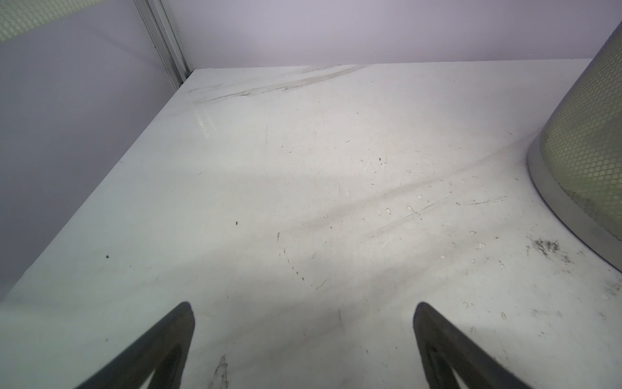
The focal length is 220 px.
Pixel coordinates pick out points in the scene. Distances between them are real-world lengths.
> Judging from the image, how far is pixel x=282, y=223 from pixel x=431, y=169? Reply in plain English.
~6.1 in
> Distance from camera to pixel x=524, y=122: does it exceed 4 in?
yes
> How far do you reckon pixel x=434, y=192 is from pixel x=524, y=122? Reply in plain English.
~6.5 in
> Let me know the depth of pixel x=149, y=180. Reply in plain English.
Maybe 9.1 in.
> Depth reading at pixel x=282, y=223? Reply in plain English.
Roughly 7.5 in from the viewpoint.
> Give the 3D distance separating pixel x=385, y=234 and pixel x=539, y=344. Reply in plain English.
Best guess: 4.0 in.
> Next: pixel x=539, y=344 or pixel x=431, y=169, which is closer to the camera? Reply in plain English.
Pixel x=539, y=344 is closest.
